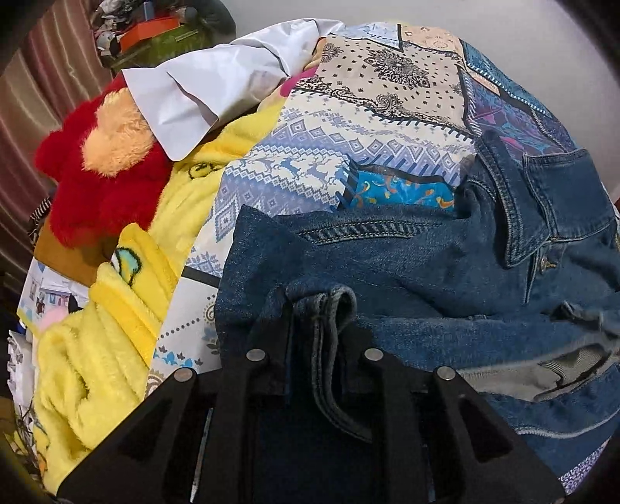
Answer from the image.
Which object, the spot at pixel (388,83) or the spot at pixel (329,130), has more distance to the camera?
The spot at pixel (388,83).
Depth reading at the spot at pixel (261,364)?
~0.069 m.
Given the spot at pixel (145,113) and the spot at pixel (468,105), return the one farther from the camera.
The spot at pixel (468,105).
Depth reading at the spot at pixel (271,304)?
~0.096 m.
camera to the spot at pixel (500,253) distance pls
~0.113 m.
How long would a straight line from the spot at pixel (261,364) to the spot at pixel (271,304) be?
~0.031 m.
